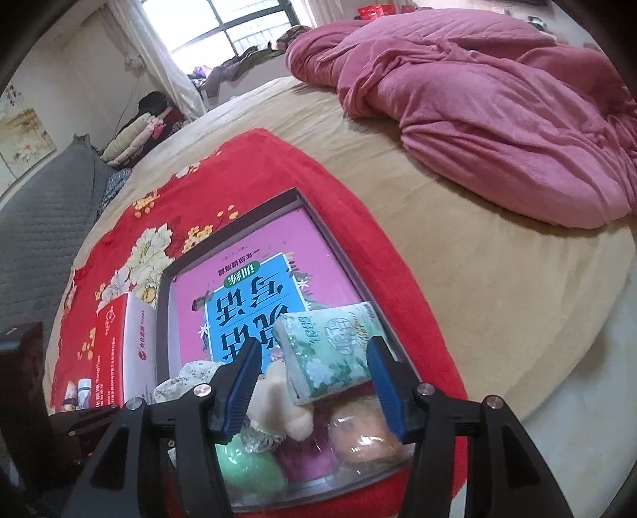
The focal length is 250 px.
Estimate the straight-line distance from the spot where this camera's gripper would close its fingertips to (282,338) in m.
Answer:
0.023

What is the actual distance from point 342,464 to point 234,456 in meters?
0.069

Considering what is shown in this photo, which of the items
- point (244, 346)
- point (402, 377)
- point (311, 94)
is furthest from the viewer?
point (311, 94)

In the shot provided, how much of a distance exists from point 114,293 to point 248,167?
0.392m

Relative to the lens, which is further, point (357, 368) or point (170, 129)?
point (170, 129)

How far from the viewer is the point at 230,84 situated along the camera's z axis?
1911 millimetres

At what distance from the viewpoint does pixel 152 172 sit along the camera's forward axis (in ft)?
2.770

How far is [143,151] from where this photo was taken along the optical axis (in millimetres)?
1323

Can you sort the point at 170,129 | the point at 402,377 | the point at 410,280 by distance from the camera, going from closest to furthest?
the point at 402,377 < the point at 410,280 < the point at 170,129

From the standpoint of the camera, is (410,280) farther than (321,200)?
No

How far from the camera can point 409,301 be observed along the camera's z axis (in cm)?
19.0

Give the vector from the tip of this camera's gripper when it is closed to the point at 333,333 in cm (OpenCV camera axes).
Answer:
(0.9, -0.4, 1.3)

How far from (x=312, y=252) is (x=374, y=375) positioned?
0.565 feet

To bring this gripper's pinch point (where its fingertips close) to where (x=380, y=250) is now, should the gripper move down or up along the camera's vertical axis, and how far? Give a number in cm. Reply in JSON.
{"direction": "up", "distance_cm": 6.3}

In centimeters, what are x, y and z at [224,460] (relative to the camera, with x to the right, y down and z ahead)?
(-5.9, 11.9, 11.8)

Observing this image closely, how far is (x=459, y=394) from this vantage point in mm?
144

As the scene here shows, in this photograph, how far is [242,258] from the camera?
29.0cm

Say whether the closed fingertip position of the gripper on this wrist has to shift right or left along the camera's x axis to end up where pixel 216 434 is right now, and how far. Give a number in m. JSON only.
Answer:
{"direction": "left", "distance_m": 0.032}

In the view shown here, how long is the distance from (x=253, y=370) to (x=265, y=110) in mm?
948

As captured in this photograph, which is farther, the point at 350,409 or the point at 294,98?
the point at 294,98

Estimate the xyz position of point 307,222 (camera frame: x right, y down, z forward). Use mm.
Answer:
(-10, -67, 286)

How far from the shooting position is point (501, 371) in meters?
0.145

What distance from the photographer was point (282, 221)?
0.985ft

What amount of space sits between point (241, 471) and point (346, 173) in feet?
1.215

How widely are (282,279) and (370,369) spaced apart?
15.9 centimetres

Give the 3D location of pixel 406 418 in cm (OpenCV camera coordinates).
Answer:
(2.9, 4.5, 6.6)

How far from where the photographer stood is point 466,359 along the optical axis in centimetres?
16.1
